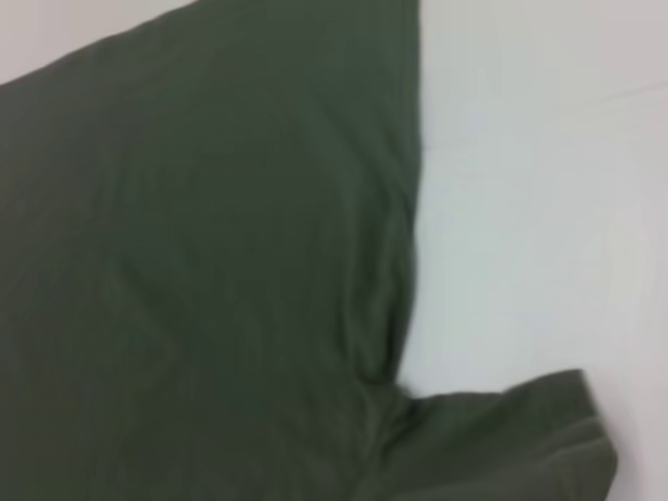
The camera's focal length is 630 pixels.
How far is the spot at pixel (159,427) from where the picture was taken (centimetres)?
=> I'd estimate 37.9 cm.
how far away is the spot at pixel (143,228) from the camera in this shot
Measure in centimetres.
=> I'd estimate 48.4 cm.
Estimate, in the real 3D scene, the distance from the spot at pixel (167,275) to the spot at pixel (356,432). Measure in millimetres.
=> My estimate is 196 mm.
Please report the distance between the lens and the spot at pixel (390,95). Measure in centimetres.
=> Estimated at 44.5 cm.
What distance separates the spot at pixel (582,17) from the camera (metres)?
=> Depth: 0.401 m.
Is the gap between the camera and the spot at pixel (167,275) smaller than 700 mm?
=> yes
